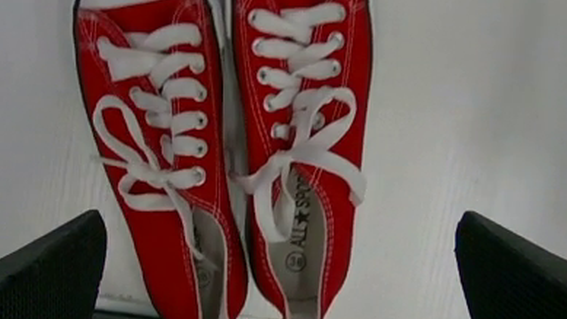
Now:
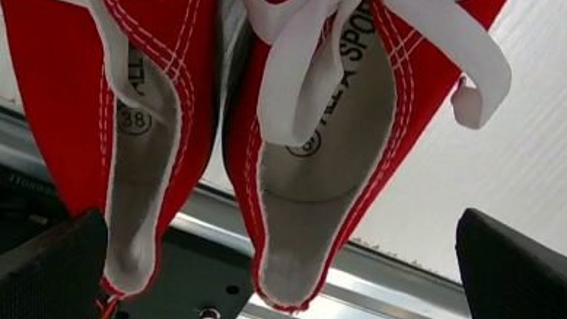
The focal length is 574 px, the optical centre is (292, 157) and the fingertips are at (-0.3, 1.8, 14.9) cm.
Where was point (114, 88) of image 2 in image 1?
[189, 245]
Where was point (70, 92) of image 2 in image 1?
[170, 258]
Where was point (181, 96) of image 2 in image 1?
[222, 227]
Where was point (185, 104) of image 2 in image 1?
[225, 231]
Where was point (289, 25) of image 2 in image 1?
[259, 181]
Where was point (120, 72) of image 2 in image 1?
[191, 234]
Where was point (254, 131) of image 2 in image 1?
[261, 241]
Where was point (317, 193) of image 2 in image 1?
[311, 292]
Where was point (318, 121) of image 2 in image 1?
[293, 234]
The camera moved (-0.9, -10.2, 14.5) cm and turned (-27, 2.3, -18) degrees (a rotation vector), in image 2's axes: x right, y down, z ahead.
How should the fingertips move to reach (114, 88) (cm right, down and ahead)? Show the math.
Match in image 1: (189, 245)
Lens distortion: small
Corrected for the turn = (189, 245) rotated by (27, -2.3, 18) degrees = (180, -72)
Shift in y = -72 - 88 = -160 px
Pixels from centre = -72 - 157 = -229 px
Depth = (focal length · move down - pixels from centre · move ahead) / shift = (574 · (-10.2) - (-229) · 14.5) / (-160) = (-5854.8 - (-3320.5)) / (-160) = -2534.3 / (-160) = 15.8 cm
Right of the camera = (x - centre x) · depth / focal length = (114 - 292) · 15.8 / 574 = -4.9 cm
Down from the camera = (y - centre y) · depth / focal length = (88 - 157) · 15.8 / 574 = -1.9 cm
From the fingertips = (right, down, depth) - fingertips = (-4.9, -1.9, 15.8) - (-0.3, 1.8, 14.9) = (-4.6, -3.7, 0.9) cm
If I closed now, would that point be between the fingertips? no
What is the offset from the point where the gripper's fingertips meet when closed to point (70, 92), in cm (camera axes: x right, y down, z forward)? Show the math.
Match in image 1: (170, 258)
Lens distortion: small
Corrected for the turn = (170, 258) rotated by (27, -2.3, 18) degrees = (157, -65)
Shift in y = -65 - 92 = -157 px
Pixels from centre = -65 - 157 = -222 px
Depth = (focal length · move down - pixels from centre · move ahead) / shift = (574 · (-10.2) - (-222) · 14.5) / (-157) = (-5854.8 - (-3219)) / (-157) = -2635.8 / (-157) = 16.8 cm
Right of the camera = (x - centre x) · depth / focal length = (70 - 292) · 16.8 / 574 = -6.5 cm
Down from the camera = (y - centre y) · depth / focal length = (92 - 157) · 16.8 / 574 = -1.9 cm
From the fingertips = (right, down, depth) - fingertips = (-6.5, -1.9, 16.8) - (-0.3, 1.8, 14.9) = (-6.2, -3.7, 1.9) cm
If I closed now, would that point be between the fingertips? no
